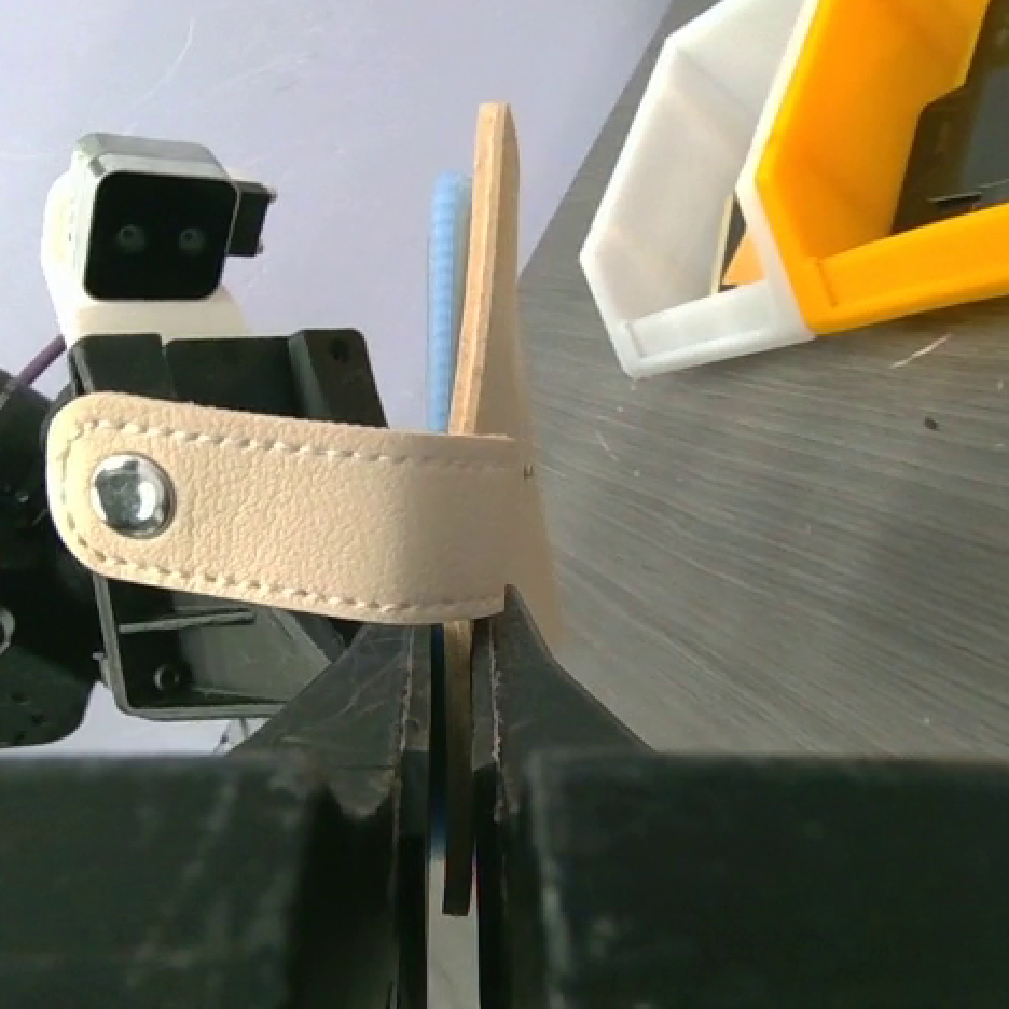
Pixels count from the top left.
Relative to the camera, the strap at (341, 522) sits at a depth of 10 centimeters.
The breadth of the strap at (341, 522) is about 2 centimeters.
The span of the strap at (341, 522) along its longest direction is 5 centimeters.
